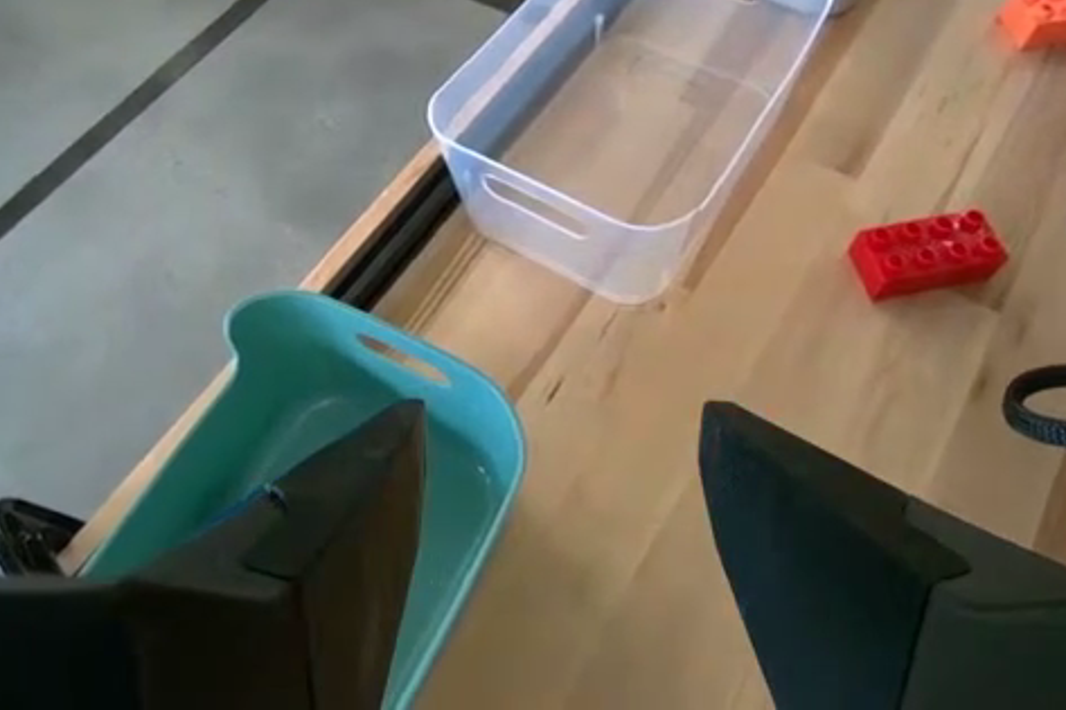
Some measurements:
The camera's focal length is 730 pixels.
If we cropped this photo down to only its left half, would the red block seen at (938, 251) still be in it?
No
If a pan meant to centre the red block seen at (938, 251) went the wrong way, which edge of the view would the red block seen at (938, 251) drift toward, right or left?
Right
